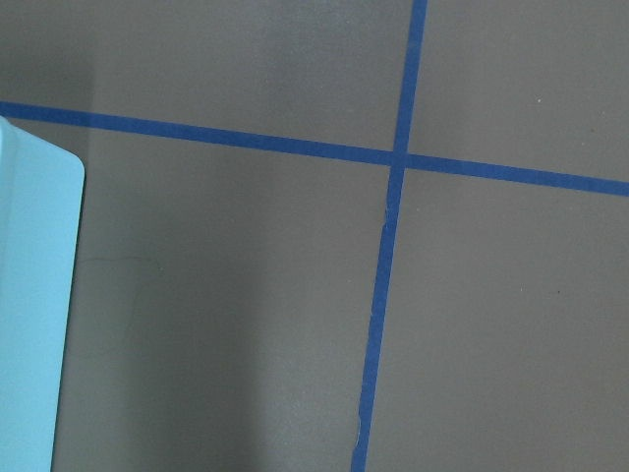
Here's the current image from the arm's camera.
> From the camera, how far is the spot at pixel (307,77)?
Measured from the camera, the spot at pixel (307,77) is 32.1 cm away.
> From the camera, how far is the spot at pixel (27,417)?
Measured from the camera, the spot at pixel (27,417) is 27.7 cm away.
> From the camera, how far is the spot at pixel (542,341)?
Measured from the camera, the spot at pixel (542,341) is 33.7 cm away.
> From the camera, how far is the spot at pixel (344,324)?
Measured from the camera, the spot at pixel (344,324) is 33.0 cm away.
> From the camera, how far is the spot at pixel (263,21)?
Measured from the camera, the spot at pixel (263,21) is 31.8 cm away.
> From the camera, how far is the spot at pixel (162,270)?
Measured from the camera, the spot at pixel (162,270) is 32.2 cm away.
